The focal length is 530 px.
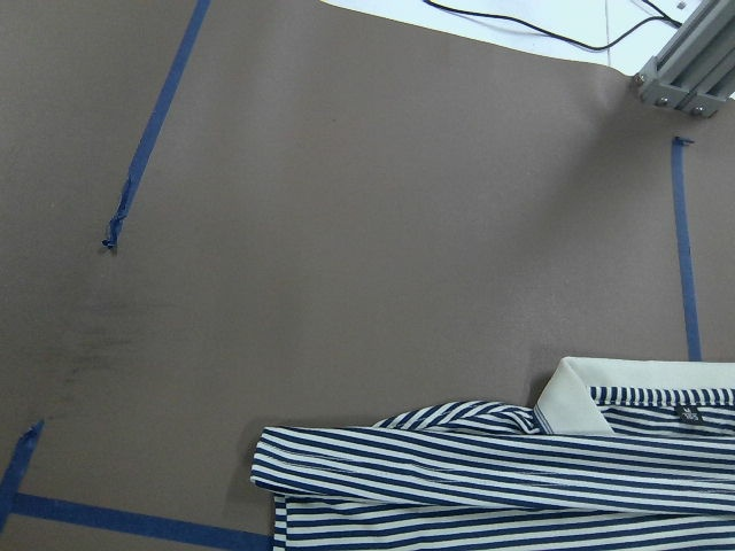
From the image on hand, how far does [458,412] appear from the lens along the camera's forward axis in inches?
12.78

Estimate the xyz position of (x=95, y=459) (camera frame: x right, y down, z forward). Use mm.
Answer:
(-147, 98, 289)

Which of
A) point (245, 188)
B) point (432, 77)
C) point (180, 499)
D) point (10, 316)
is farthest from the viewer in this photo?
point (432, 77)

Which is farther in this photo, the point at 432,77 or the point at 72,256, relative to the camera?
the point at 432,77

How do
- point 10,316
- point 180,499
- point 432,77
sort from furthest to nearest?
point 432,77, point 10,316, point 180,499

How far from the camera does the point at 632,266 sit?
1.274ft

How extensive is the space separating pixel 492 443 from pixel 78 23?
0.421 meters

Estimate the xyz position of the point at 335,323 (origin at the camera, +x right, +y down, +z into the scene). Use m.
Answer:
(-0.020, 0.028, 0.339)

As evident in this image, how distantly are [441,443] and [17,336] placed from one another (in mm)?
254

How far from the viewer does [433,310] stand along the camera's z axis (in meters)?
0.352

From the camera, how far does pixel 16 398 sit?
11.61 inches

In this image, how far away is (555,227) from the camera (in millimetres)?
392

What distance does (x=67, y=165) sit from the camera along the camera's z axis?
35.4 centimetres

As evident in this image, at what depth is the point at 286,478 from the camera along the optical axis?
11.56 inches

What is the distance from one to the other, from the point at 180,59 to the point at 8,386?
0.255 metres

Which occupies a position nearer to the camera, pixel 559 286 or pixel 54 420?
pixel 54 420

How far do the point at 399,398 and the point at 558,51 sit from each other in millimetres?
489

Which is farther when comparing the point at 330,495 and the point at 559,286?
the point at 559,286

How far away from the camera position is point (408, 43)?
0.442 m

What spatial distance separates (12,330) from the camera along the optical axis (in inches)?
12.14

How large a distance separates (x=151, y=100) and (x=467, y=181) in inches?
9.34

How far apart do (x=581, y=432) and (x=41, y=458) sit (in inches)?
12.09

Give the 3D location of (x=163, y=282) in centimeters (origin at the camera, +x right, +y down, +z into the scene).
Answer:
(-12.7, 0.3, 33.3)
